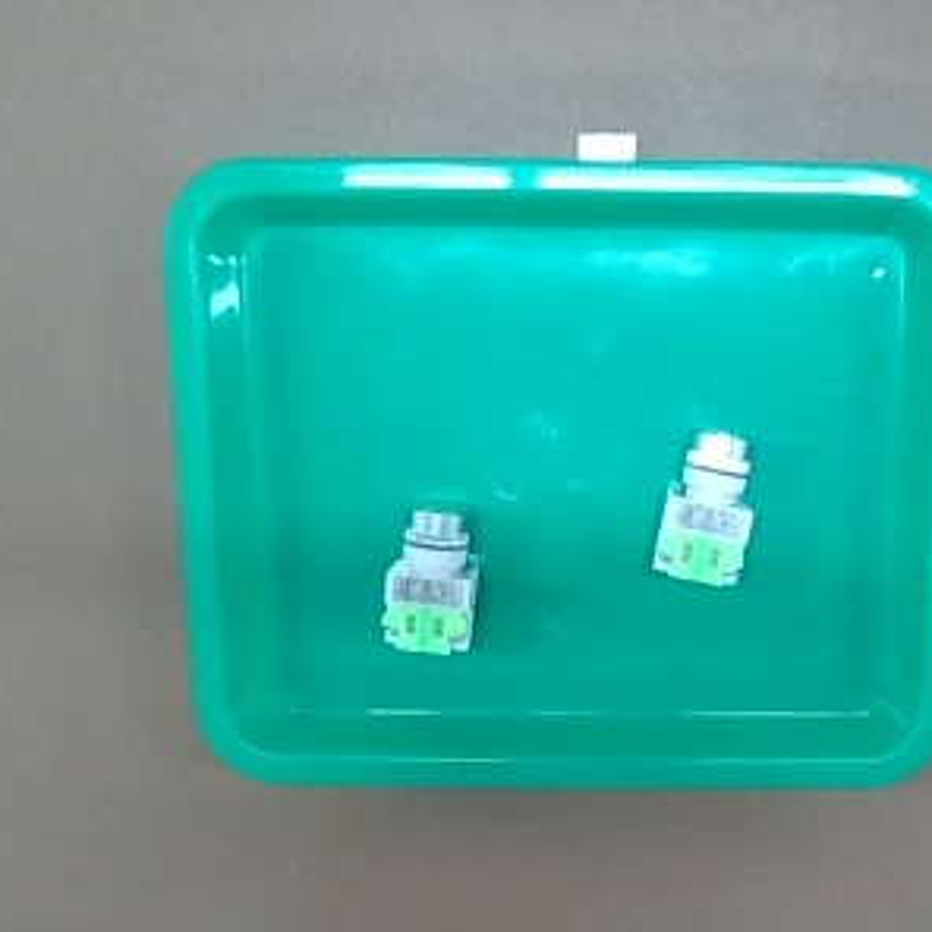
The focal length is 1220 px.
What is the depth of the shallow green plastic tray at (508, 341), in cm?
51.6
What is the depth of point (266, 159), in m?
0.487
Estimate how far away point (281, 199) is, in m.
0.495
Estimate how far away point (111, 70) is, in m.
0.503
